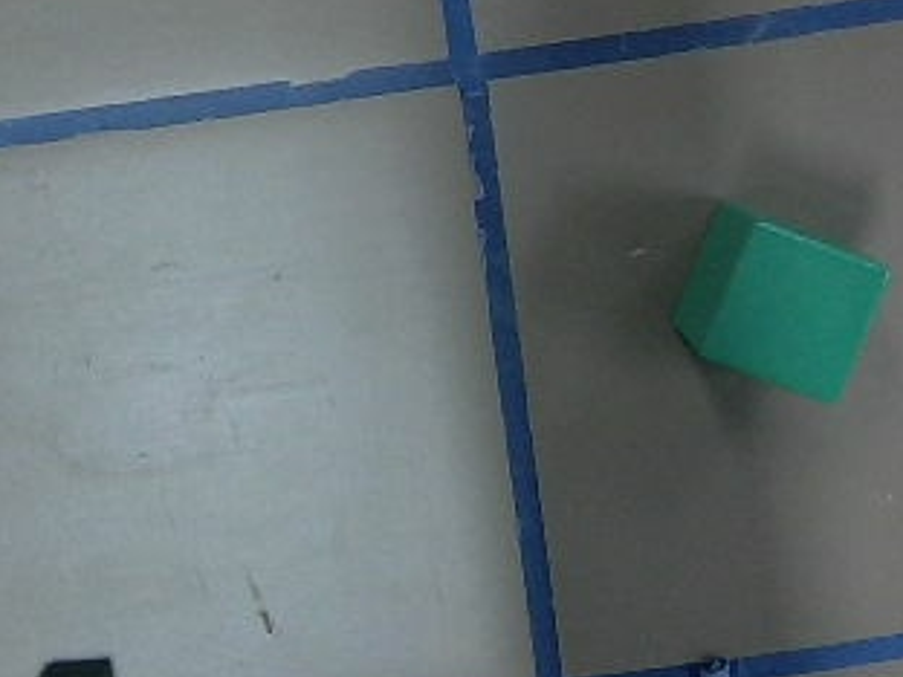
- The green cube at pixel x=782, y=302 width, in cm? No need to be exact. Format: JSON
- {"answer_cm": 6}
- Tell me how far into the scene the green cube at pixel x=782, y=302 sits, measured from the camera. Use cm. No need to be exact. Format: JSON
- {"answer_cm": 44}
